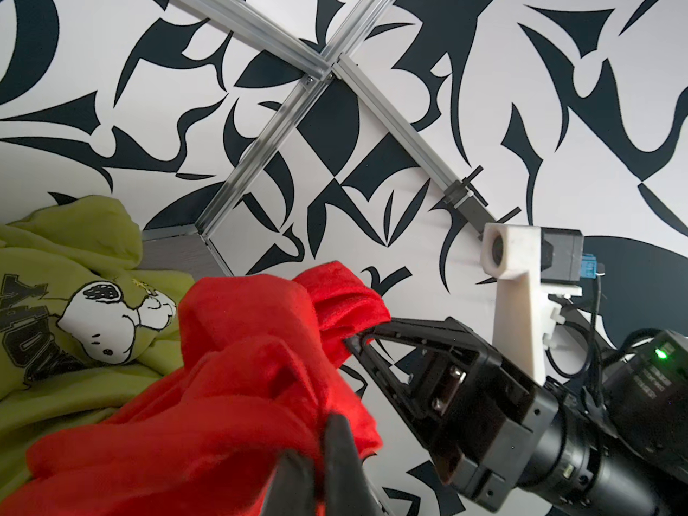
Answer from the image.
(1) If I'm looking through this camera, how far away is point (x=326, y=225)? A rough figure will do.
Solution: 730 millimetres
(2) Find the depth of point (x=328, y=490). A rough figure will do.
Solution: 72 millimetres
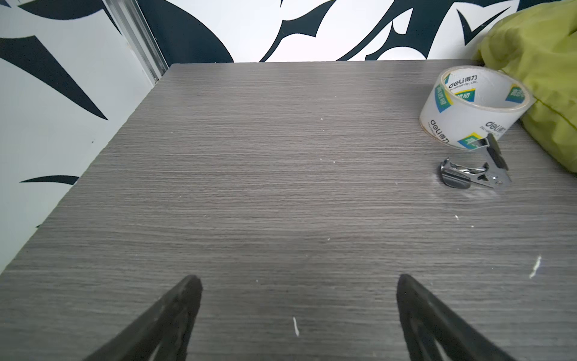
(3) If I'm looking through this camera, how far away is point (x=293, y=164)? A rough figure will do.
Solution: 229 millimetres
(4) Find the depth of point (x=236, y=45). A rough figure will do.
Solution: 415 millimetres
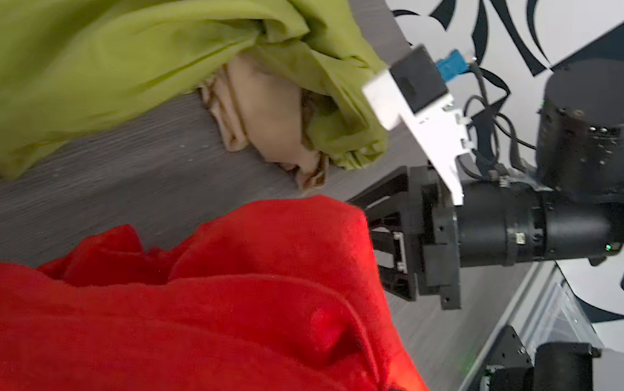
(5) If I'm looking through this camera, how far away is point (x=588, y=213)? A rough figure will do.
Solution: 220 millimetres
(6) Find the depth of point (x=54, y=84). A rough figure will do.
Solution: 309 millimetres
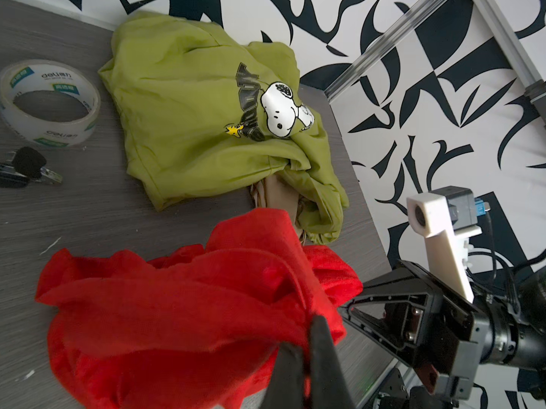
(7) If I'm looking through this camera, how far away is point (x=307, y=231)? A rough figure will do.
Solution: 492 millimetres
(8) Find the depth of point (x=373, y=336). A rough figure will do.
Solution: 212 millimetres
